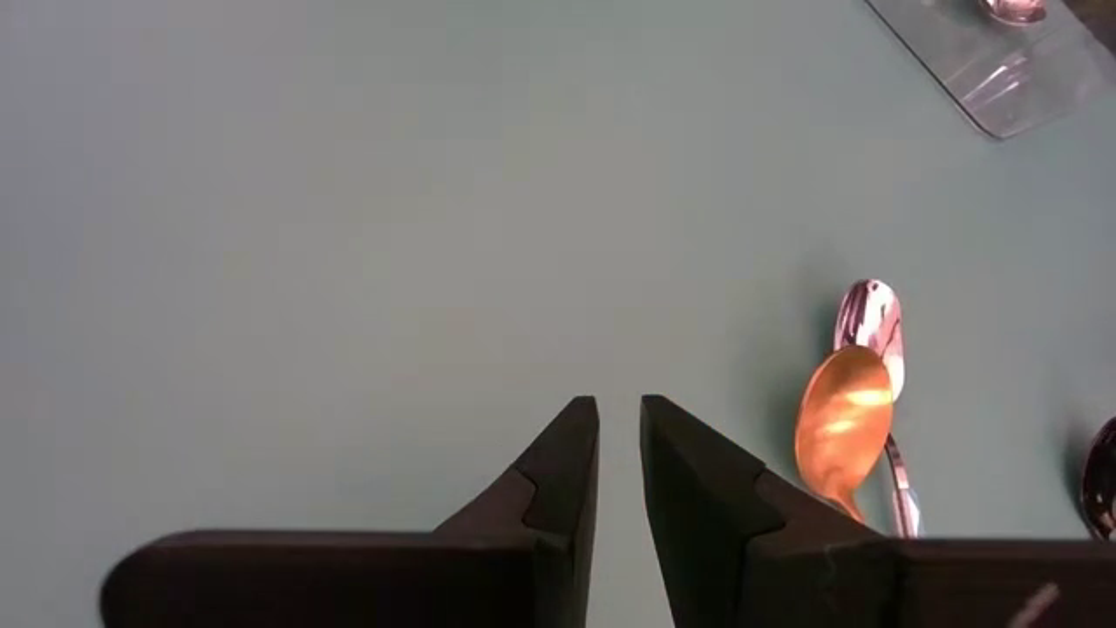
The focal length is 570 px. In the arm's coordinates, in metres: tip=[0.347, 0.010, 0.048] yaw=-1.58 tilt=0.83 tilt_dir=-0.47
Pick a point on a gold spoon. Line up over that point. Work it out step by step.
Gold spoon: pixel (846, 430)
Where the gripper would land: (518, 453)
Gap right in the picture ≈ 0.101 m
Gap up in the picture ≈ 0.011 m
Picture right, in the arm's axes = (cos(yaw), sin(yaw)) = (cos(-1.58), sin(-1.58)) = (-0.009, -1.000)
Picture up, in the arm's axes = (-sin(yaw), cos(yaw)) = (1.000, -0.009)
Move = gap right · picture right + gap up · picture up = 0.101 · (-0.009, -1.000) + 0.011 · (1.000, -0.009) = (0.010, -0.101) m
Goal = tip + move = (0.347, 0.010) + (0.010, -0.101) = (0.357, -0.091) m
Distance to move = √(0.010² + (-0.101)²) = 0.101 m
Already lined up (within 0.02 m)? 0.101 ≥ 0.02, so no
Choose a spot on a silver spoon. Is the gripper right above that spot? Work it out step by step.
Silver spoon: pixel (871, 323)
Where the gripper would land: (518, 453)
Gap right in the picture ≈ 0.128 m
Gap up in the picture ≈ 0.052 m
Picture right, in the arm's axes = (cos(yaw), sin(yaw)) = (cos(-1.58), sin(-1.58)) = (-0.009, -1.000)
Picture up, in the arm's axes = (-sin(yaw), cos(yaw)) = (1.000, -0.009)
Move = gap right · picture right + gap up · picture up = 0.128 · (-0.009, -1.000) + 0.052 · (1.000, -0.009) = (0.051, -0.128) m
Goal = tip + move = (0.347, 0.010) + (0.051, -0.128) = (0.398, -0.118) m
Distance to move = √(0.051² + (-0.128)²) = 0.138 m
Lined up (within 0.02 m)? 0.138 ≥ 0.02, so no
